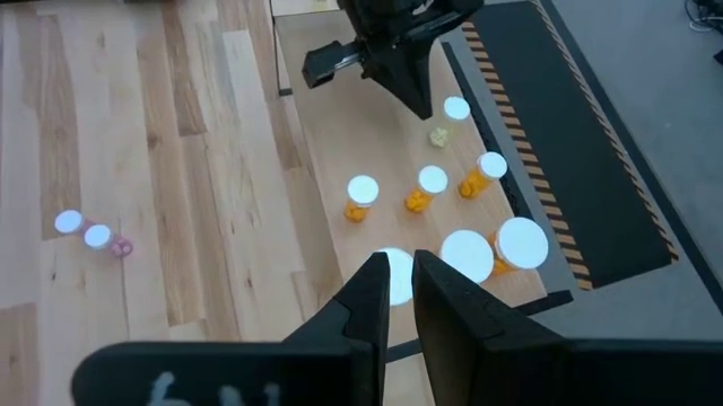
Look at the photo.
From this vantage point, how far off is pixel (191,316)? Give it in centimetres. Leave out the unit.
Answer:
44.9
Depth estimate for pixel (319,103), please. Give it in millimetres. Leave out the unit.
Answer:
410
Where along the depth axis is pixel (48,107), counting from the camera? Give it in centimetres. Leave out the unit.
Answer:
51.7
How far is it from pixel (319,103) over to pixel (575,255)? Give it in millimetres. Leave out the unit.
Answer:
1421
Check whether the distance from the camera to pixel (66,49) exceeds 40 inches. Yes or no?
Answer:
No.
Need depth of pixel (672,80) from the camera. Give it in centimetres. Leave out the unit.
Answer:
193.0
